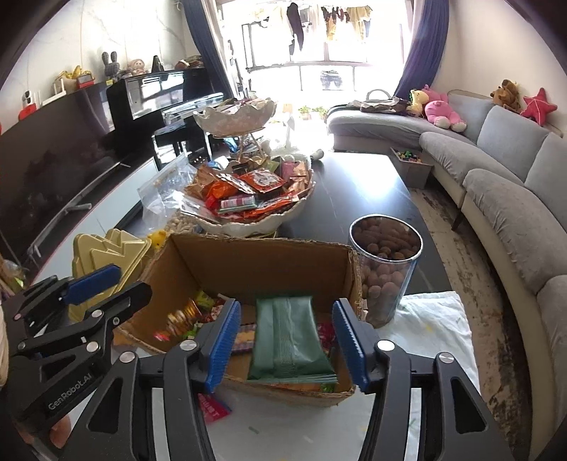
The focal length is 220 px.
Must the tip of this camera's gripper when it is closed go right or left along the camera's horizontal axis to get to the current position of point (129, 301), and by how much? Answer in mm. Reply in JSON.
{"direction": "left", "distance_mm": 99}

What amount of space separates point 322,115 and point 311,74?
85.3 centimetres

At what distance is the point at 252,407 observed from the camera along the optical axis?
0.739 ft

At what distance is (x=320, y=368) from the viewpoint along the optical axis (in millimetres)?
96

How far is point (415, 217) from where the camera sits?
0.491 meters

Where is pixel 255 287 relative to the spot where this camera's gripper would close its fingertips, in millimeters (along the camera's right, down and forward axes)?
(-44, 22, 167)

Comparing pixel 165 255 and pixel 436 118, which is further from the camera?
pixel 436 118

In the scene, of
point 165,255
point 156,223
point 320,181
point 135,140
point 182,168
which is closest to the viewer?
point 165,255

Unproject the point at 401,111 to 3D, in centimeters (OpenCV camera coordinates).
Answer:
(105.3, -121.1, 152.7)

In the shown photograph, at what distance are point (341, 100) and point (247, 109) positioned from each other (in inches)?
148.20

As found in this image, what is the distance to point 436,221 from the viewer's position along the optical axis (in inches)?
42.62

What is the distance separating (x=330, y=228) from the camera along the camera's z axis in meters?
0.483

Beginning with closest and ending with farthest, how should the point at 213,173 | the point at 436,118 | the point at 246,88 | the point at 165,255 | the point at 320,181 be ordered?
1. the point at 165,255
2. the point at 213,173
3. the point at 320,181
4. the point at 436,118
5. the point at 246,88

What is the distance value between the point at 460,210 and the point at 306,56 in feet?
11.863

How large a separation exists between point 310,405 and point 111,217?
55.60 inches

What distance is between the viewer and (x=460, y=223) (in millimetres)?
1030

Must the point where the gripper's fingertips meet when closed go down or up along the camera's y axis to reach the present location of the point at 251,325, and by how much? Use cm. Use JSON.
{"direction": "down", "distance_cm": 8.2}

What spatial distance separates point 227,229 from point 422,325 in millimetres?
351

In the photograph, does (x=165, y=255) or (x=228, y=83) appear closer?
(x=165, y=255)

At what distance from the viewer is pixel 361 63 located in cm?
259.7

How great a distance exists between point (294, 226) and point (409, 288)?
11.07 inches

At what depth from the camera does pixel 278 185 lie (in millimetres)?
431

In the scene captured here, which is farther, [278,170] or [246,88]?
[246,88]

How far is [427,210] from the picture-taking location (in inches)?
45.94

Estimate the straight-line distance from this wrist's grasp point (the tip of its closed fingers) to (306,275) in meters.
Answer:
0.130

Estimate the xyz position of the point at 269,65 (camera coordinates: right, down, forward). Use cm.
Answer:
(-29.6, -317.2, 290.3)

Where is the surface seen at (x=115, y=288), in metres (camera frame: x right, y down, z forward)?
(-0.265, 0.069, 0.257)
